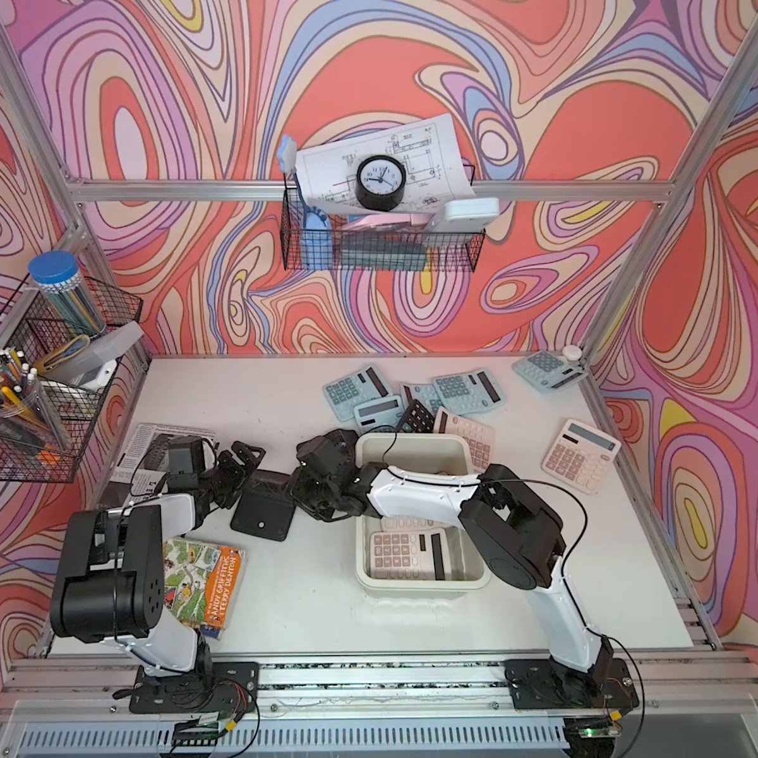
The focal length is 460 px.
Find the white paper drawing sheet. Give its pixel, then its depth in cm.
(429, 153), 84.2 cm
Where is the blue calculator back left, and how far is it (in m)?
(345, 393), 1.131 m
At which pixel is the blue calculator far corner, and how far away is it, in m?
(544, 370), 1.170 m
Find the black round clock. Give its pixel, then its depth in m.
(381, 179), 0.800 m
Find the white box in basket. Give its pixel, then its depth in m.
(475, 212), 0.718 m
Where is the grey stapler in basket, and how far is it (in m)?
(95, 366), 0.733 m
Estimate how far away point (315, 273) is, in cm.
109.0
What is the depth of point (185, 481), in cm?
75.6
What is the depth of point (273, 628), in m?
0.812
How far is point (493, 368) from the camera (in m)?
1.194
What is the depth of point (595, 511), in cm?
96.2
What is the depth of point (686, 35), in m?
0.745
